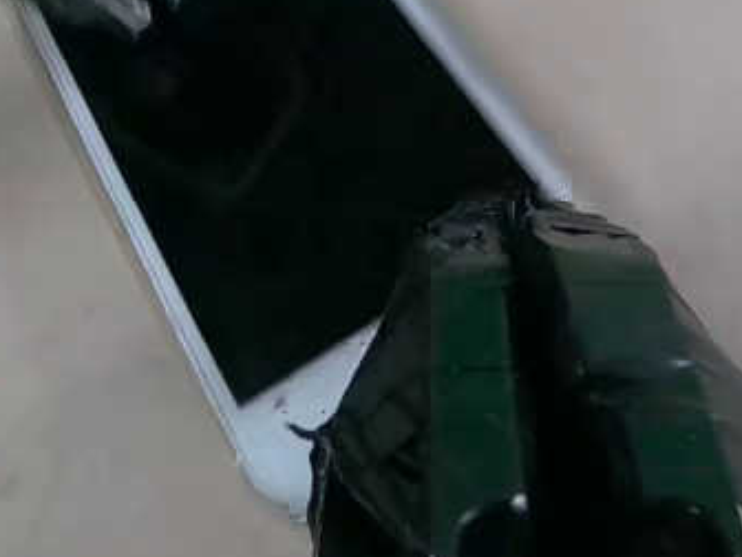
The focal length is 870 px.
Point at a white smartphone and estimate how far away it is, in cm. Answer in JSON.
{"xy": [294, 120], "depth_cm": 13.5}
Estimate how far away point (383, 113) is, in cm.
13.4
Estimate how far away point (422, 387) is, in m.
0.062
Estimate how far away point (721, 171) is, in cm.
12.3
